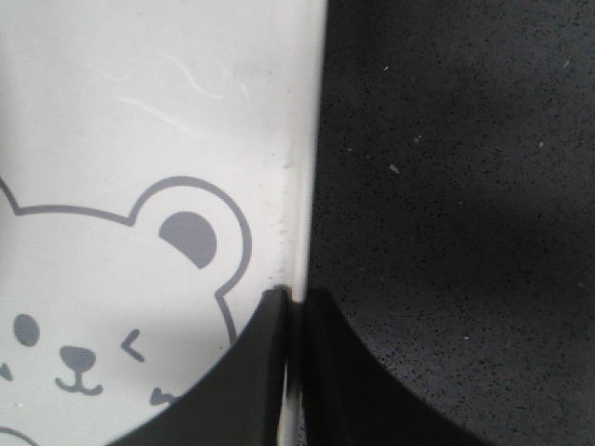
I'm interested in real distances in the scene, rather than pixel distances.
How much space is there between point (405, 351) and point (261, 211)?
0.192 metres

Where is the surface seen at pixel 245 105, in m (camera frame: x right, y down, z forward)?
(-0.013, -0.027, 0.123)

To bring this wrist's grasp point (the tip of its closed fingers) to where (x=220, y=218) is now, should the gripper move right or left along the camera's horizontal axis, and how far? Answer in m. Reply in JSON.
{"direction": "left", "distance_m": 0.022}

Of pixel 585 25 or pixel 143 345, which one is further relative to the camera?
pixel 585 25

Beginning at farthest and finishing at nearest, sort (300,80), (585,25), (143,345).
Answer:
1. (585,25)
2. (143,345)
3. (300,80)

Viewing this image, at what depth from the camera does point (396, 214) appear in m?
0.287

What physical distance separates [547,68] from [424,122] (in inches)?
2.89

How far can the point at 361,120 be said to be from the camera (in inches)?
11.26

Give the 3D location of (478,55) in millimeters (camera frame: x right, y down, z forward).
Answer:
(108, -90, 275)

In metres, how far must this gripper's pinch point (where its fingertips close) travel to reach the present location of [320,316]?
0.021

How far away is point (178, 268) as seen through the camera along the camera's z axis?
0.456ft

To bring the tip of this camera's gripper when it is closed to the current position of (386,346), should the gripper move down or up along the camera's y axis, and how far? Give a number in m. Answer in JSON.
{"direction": "down", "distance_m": 0.056}

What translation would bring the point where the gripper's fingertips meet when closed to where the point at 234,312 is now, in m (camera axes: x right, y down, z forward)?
(-0.018, 0.002, 0.018)

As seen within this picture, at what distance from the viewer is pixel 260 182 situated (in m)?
0.129

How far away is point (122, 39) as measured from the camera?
0.402 feet

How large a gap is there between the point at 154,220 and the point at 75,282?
3.3 centimetres

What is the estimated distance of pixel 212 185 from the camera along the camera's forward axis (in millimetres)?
131

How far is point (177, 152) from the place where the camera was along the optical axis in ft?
0.428

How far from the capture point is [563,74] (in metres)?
0.266

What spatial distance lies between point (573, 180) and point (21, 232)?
27.5 centimetres

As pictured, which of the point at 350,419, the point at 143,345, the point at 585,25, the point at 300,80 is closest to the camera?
the point at 350,419

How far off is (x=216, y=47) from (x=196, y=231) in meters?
0.052

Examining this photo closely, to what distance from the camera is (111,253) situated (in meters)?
0.141

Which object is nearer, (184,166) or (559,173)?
(184,166)

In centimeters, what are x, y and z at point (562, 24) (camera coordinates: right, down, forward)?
(15.2, -10.4, 26.4)

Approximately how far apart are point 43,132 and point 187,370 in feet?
0.275

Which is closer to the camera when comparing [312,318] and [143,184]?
[312,318]
